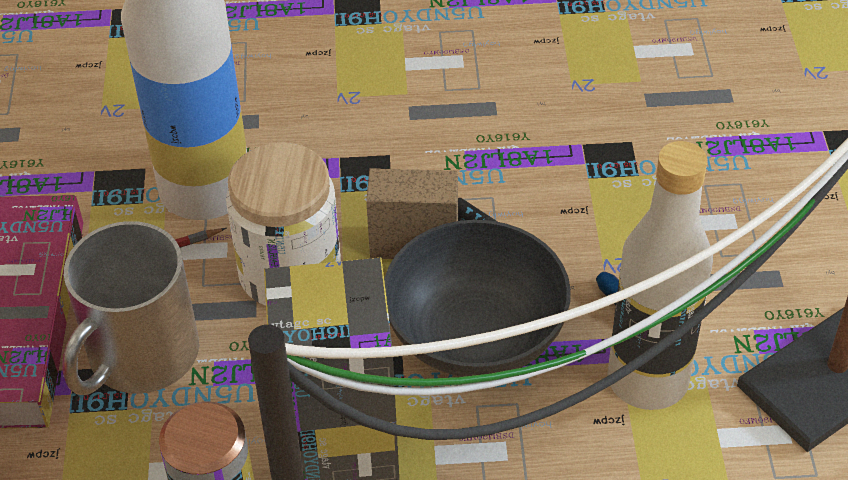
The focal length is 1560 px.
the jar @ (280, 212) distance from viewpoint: 110.9 cm.
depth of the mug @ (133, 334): 109.0 cm.
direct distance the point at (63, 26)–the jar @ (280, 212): 41.0 cm.
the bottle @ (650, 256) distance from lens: 101.5 cm.
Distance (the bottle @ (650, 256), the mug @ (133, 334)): 36.2 cm.
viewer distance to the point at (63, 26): 140.7 cm.
